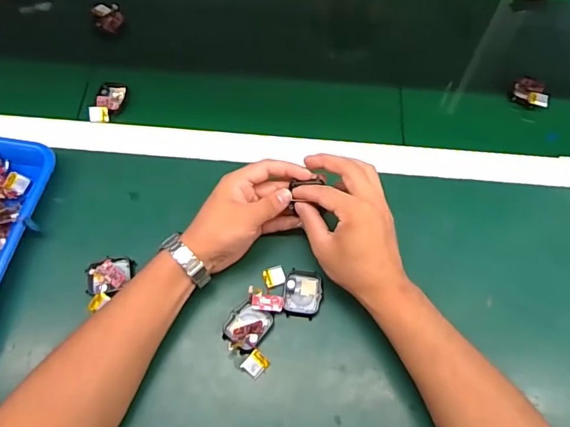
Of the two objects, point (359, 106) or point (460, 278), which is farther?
point (359, 106)

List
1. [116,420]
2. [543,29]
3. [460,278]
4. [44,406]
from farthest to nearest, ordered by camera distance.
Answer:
[543,29], [460,278], [116,420], [44,406]

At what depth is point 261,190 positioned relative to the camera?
0.453 meters

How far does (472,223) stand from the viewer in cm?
49.6

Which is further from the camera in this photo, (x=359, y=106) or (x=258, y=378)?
(x=359, y=106)

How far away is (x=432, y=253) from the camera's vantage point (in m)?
0.482

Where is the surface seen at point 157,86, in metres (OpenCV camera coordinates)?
(-0.167, -0.166, 0.592)

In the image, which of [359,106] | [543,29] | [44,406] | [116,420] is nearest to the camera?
[44,406]

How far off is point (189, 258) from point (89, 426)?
155mm

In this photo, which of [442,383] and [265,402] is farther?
[265,402]

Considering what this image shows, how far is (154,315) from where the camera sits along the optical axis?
398 millimetres

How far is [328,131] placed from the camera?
0.633 meters

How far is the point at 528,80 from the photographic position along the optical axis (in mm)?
580

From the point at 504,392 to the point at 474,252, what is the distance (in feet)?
0.529

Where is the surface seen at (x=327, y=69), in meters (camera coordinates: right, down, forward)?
(0.104, -0.350, 1.104)

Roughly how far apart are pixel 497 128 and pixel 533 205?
0.500 feet

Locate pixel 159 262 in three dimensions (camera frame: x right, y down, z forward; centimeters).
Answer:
(-11.3, 4.4, 41.0)

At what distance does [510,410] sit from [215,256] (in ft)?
0.902

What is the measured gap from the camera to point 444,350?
1.225 ft

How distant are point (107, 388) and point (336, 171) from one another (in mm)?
272

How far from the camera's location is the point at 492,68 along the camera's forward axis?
89.5 centimetres

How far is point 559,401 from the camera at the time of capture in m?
0.413

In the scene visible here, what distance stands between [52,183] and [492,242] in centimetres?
47.8
